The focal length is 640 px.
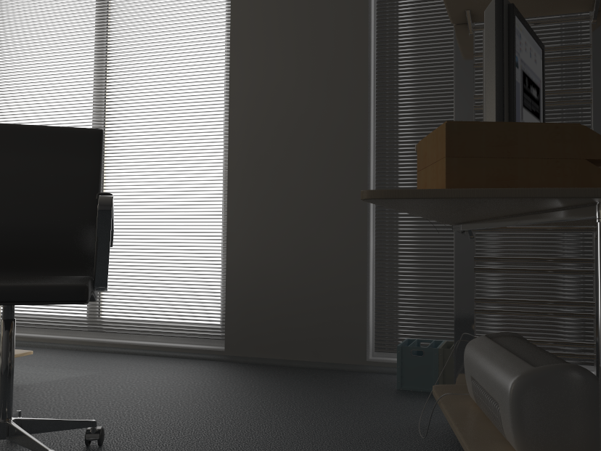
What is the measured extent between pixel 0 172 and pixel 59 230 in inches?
11.0

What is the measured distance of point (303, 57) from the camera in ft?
11.4

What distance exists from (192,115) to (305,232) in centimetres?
108

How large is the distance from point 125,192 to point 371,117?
1.55 meters

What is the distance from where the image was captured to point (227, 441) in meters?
2.11

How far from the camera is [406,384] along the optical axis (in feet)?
9.45

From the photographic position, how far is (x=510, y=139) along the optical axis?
1045 millimetres

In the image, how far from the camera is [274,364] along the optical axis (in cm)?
343

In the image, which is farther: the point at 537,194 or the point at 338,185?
the point at 338,185

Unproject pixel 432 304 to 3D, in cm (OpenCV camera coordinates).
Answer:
(67, 40, 327)

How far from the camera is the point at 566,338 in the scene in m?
3.06

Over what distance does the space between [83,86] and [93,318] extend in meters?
1.48

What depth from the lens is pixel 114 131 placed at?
4.07 m

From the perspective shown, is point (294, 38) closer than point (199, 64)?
Yes

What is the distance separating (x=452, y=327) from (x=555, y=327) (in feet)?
1.59

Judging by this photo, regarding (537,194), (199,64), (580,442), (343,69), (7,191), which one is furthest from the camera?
(199,64)

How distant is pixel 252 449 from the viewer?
2033 mm

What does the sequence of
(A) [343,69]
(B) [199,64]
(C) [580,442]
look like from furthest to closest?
(B) [199,64] > (A) [343,69] > (C) [580,442]

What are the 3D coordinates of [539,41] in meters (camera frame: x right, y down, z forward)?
(0.75, -0.58, 1.99)

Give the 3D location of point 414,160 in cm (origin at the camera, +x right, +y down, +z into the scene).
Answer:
(59, -33, 332)

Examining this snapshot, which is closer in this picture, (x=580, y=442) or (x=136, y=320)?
(x=580, y=442)

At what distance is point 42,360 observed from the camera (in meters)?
3.52

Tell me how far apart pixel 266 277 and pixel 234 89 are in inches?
41.7
